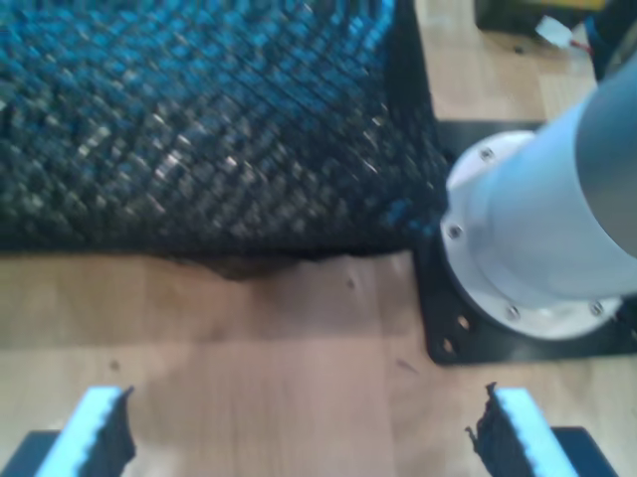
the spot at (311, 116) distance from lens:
255mm
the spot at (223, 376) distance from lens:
319mm
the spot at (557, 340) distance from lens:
340mm
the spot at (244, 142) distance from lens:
246mm
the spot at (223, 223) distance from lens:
241mm
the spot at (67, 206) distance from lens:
230mm
